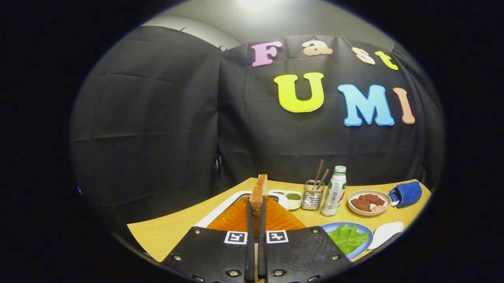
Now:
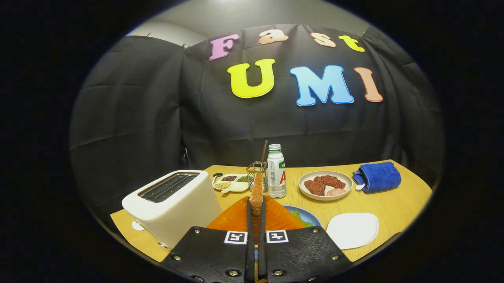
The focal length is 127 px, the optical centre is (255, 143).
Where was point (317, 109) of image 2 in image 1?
[362, 130]
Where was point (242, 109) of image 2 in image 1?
[290, 123]
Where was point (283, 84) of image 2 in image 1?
[331, 101]
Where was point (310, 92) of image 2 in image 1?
[357, 112]
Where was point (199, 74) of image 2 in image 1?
[241, 80]
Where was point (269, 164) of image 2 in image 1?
[333, 185]
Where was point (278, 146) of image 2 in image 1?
[343, 169]
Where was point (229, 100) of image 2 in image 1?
[276, 111]
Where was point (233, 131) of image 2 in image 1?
[279, 145]
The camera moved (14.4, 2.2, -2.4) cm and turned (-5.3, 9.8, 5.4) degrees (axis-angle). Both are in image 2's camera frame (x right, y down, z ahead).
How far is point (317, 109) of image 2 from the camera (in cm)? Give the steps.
Match in image 1: (362, 130)
Lens distortion: too large to triangulate
Depth: about 62.1 cm
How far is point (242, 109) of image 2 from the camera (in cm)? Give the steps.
Match in image 1: (290, 123)
Lens distortion: too large to triangulate
Depth: about 72.3 cm
